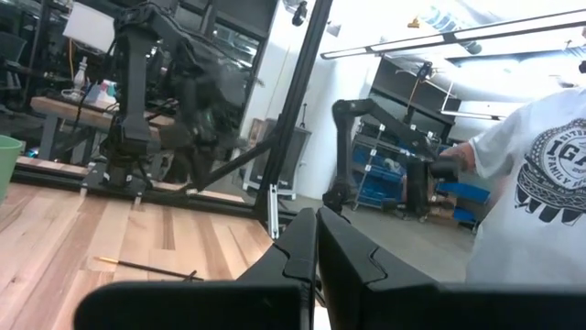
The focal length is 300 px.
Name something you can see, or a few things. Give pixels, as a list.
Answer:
- person (540, 174)

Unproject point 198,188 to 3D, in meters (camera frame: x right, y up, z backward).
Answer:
(-0.183, -0.038, -0.559)

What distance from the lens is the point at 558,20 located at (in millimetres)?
1826

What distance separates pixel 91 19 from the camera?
71.77 inches

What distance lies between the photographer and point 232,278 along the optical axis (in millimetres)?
501

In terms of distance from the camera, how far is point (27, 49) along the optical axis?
11.225 feet

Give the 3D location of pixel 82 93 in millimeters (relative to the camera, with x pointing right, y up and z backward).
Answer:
(-1459, 516, -2016)

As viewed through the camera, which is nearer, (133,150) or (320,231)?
(320,231)

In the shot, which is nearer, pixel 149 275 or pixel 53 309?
pixel 53 309

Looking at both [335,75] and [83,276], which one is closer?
[83,276]

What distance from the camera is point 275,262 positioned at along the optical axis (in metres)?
0.065

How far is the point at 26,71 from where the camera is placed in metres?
3.432

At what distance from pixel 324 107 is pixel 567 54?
103.52 inches

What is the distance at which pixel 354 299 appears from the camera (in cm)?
6.7

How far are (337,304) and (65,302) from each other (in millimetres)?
402

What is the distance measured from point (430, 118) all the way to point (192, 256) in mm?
5081

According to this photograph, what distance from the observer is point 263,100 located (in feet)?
14.537

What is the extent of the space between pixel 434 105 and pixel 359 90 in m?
1.623
